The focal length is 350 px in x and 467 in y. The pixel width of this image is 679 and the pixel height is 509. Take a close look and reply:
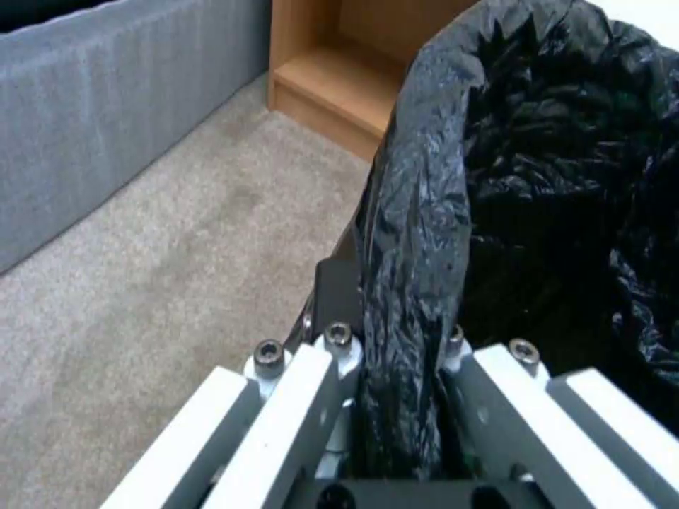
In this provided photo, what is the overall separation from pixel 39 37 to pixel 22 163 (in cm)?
10.8

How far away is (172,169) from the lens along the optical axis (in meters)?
0.583

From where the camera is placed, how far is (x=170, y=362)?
1.326ft

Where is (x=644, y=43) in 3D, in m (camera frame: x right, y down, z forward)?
(0.136, -0.070, 0.152)

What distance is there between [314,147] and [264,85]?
0.644 ft

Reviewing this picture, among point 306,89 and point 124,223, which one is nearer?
point 124,223

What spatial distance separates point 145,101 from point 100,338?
10.78 inches

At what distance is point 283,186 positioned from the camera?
0.615 metres

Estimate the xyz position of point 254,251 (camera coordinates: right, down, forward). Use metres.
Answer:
(-0.126, -0.002, 0.523)

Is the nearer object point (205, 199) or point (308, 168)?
point (205, 199)

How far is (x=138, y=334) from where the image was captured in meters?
0.414

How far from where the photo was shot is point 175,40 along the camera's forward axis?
1.768 feet

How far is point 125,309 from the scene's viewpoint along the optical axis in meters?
0.429

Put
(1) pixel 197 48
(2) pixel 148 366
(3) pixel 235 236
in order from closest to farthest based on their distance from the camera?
(2) pixel 148 366 → (3) pixel 235 236 → (1) pixel 197 48

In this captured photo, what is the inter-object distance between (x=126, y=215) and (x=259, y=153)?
0.242 m

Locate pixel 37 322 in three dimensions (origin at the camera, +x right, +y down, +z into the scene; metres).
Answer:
(-0.350, 0.060, 0.397)

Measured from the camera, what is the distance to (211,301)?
1.512 feet

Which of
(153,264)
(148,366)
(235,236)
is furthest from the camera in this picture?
(235,236)

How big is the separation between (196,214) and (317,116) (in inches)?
11.85

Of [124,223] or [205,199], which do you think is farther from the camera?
[205,199]

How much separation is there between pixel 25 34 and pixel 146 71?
0.150 meters

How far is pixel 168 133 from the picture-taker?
0.586 meters

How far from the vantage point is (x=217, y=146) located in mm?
639
